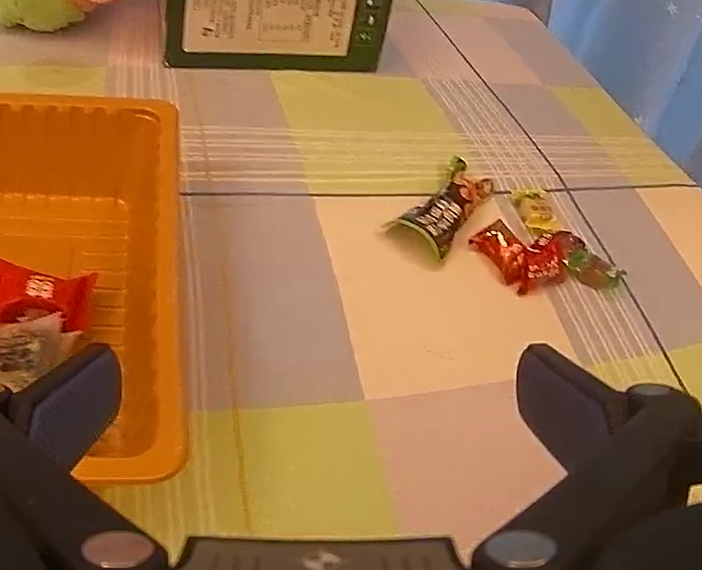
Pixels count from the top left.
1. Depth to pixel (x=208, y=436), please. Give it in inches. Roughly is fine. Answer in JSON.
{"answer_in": 14}
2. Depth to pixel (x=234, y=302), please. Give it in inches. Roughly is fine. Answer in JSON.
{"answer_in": 16}
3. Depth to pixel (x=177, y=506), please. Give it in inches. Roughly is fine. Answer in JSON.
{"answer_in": 12}
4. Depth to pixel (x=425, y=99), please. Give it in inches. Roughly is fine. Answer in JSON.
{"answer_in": 24}
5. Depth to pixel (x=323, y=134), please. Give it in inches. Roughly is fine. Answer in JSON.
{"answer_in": 22}
